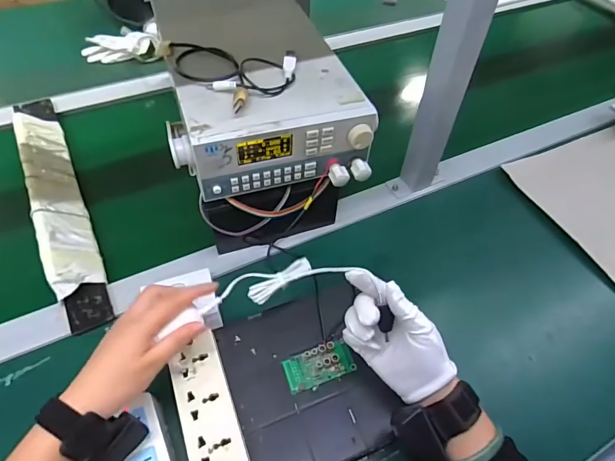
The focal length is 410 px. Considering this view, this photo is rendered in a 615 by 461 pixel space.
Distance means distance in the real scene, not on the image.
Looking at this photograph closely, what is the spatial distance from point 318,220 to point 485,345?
29.4 cm

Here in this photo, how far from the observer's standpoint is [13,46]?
894 millimetres

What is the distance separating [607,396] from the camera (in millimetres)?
529

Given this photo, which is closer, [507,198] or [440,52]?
[440,52]

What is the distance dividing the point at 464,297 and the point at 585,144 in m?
0.512

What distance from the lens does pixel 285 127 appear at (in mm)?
452

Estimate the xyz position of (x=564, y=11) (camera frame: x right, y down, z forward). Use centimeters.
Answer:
(83.9, -71.5, 128.8)

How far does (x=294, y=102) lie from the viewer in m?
0.481

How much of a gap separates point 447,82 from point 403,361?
34.4 cm

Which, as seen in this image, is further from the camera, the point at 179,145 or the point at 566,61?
the point at 566,61

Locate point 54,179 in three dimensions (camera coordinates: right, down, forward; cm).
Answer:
(-37.5, -7.6, 62.9)

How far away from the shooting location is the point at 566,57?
131.5cm

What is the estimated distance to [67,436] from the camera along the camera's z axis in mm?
347

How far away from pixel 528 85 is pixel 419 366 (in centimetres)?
149.8

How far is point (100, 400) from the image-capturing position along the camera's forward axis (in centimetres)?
36.2

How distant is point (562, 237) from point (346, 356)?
392 millimetres

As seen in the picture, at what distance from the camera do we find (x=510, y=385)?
0.539 meters

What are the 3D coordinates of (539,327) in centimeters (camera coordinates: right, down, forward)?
(31.2, 13.0, 53.8)

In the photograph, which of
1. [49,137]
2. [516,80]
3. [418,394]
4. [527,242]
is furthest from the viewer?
[516,80]

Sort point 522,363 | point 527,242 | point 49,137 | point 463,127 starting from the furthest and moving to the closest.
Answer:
1. point 463,127
2. point 49,137
3. point 527,242
4. point 522,363

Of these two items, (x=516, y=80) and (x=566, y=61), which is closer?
(x=566, y=61)

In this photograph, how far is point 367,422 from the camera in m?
0.443

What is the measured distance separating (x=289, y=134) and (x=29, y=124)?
1.619ft
